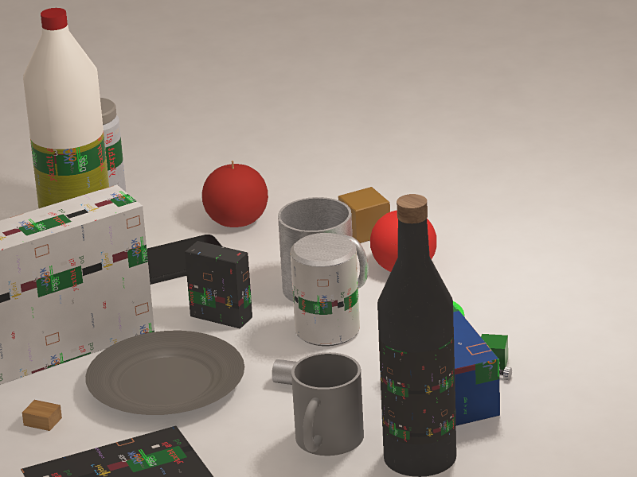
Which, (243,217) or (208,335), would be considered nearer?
(208,335)

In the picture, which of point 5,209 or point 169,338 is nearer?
point 169,338

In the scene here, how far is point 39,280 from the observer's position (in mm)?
2560

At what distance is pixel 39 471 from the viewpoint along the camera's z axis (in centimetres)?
240.6

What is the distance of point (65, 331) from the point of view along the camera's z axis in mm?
2606

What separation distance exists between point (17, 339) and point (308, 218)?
387 mm

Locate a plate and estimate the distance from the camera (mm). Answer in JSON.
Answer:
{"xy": [165, 372], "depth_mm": 2587}

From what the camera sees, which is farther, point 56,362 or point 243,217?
point 243,217

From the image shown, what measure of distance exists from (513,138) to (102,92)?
594 mm

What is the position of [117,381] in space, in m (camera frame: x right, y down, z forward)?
(-0.222, 0.158, 2.572)

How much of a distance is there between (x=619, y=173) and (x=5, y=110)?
2.821 feet

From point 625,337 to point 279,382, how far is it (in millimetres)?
395

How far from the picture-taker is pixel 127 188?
299.4 centimetres

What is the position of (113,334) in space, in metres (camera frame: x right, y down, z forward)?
(-0.233, 0.109, 2.642)

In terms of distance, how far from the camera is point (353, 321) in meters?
2.625

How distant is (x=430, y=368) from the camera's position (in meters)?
2.332

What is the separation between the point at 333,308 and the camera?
2600mm

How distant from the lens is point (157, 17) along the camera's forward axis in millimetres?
3478

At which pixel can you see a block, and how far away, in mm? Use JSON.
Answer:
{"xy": [365, 211], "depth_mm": 2817}
